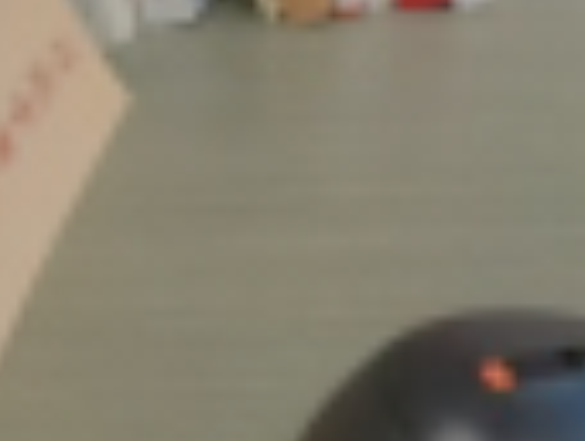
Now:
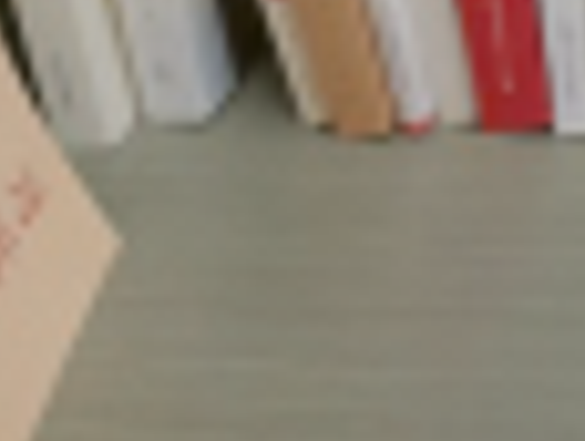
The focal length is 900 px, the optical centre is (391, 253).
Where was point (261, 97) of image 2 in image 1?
[235, 7]
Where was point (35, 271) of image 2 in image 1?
[71, 105]
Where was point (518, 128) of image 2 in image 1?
[426, 6]
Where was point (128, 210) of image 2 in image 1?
[137, 79]
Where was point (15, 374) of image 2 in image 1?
[58, 168]
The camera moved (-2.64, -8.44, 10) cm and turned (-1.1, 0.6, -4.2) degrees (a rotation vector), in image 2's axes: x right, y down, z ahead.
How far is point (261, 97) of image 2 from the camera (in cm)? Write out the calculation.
In image 1: (235, 7)
Lens distortion: too large to triangulate
Depth by eye ~ 37.5 cm
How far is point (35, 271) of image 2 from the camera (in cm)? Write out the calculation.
In image 1: (71, 105)
Lens distortion: too large to triangulate
Depth by eye ~ 25.7 cm
